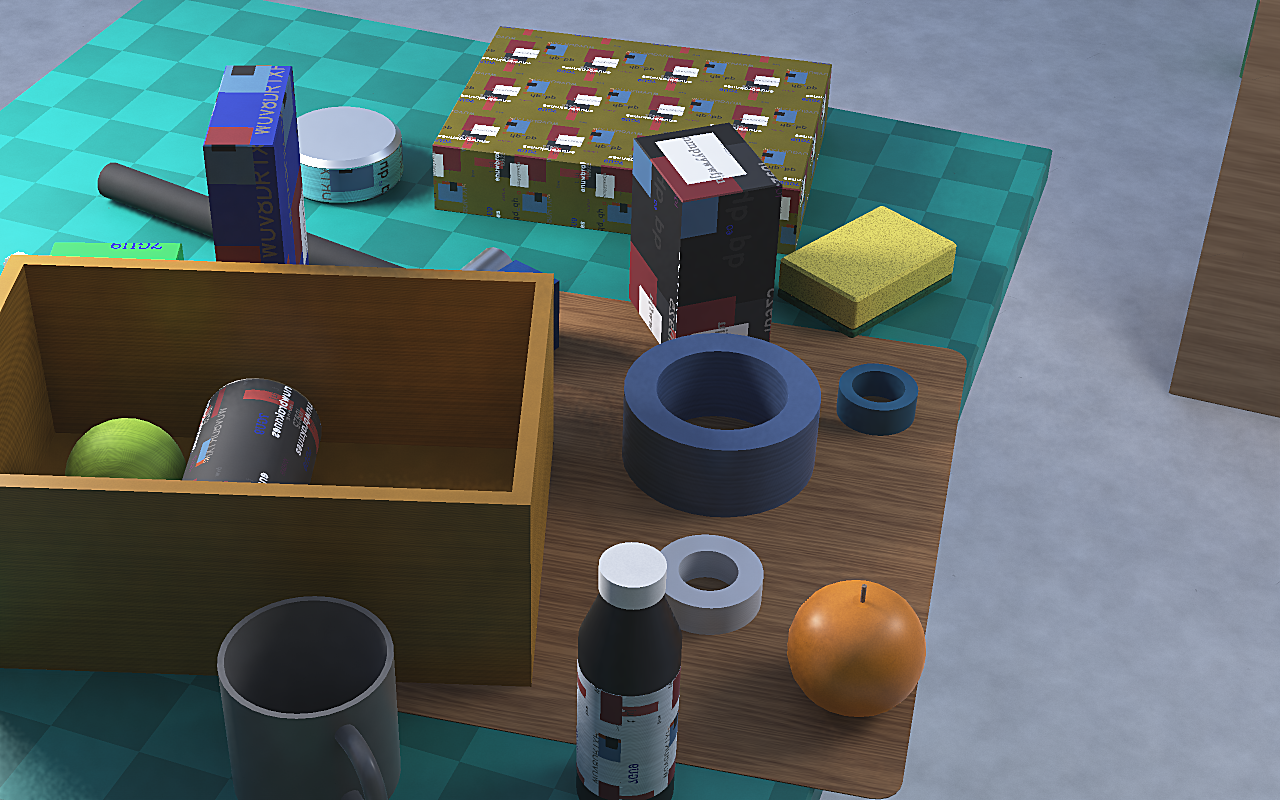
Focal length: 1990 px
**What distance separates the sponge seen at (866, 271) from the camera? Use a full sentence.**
The camera sees the sponge seen at (866, 271) at a depth of 50.2 inches.

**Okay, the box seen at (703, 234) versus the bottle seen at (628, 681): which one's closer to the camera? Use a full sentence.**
When the box seen at (703, 234) and the bottle seen at (628, 681) are compared by distance to the camera, the closer is the bottle.

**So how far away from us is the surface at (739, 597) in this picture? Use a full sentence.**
Looking through the camera, the surface at (739, 597) is about 41.0 inches away.

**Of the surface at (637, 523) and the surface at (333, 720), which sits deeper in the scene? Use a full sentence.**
Between the surface at (637, 523) and the surface at (333, 720), the more distant from the lens is the surface at (637, 523).

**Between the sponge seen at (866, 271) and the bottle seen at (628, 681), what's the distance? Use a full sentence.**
The distance of the sponge seen at (866, 271) from the bottle seen at (628, 681) is about 18.4 inches.

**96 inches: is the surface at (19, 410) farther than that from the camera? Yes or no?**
no

